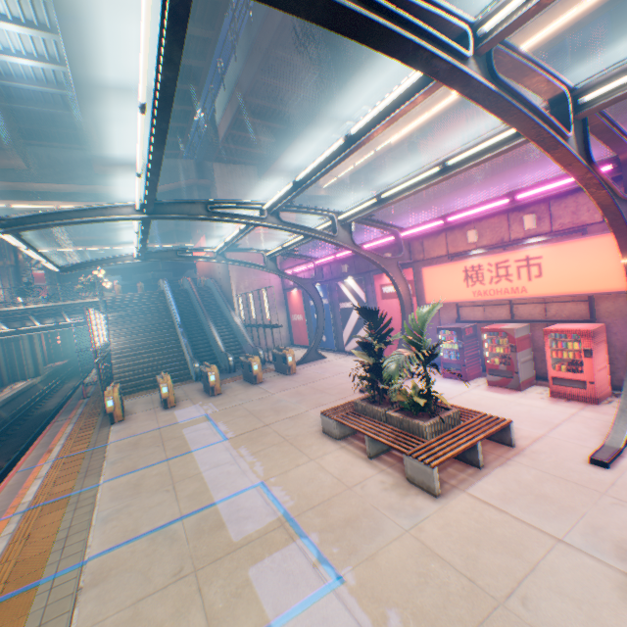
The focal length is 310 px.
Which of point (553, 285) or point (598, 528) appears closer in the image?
point (598, 528)

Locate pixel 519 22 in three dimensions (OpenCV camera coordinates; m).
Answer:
(2.43, -3.44, 3.70)

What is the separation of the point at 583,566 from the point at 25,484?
12236 millimetres

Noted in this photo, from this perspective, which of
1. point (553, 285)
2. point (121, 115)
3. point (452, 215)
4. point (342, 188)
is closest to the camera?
point (553, 285)

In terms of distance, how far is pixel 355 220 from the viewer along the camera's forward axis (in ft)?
36.8

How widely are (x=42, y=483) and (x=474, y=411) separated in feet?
37.5

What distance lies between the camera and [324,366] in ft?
56.5

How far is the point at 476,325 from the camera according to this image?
12.0 meters

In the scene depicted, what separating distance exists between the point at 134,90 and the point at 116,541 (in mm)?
19072

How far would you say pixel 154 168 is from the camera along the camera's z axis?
19.4 feet

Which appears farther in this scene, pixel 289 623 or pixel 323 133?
pixel 323 133

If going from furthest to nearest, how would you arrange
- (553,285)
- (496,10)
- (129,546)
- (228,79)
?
(228,79)
(553,285)
(129,546)
(496,10)

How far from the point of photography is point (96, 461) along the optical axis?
930 cm

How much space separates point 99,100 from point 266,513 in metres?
17.7

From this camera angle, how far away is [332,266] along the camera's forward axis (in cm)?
1969

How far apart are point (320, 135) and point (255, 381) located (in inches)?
612

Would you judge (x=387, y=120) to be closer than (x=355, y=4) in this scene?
No

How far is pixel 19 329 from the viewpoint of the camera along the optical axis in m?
23.2

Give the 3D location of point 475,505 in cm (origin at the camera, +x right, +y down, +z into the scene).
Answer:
(277, 327, 536)

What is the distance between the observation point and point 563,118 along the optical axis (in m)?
5.43

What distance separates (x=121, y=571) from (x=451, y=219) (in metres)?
12.5

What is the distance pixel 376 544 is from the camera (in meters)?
4.84

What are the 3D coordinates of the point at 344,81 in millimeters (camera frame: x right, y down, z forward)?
(1502, -11276, 15258)
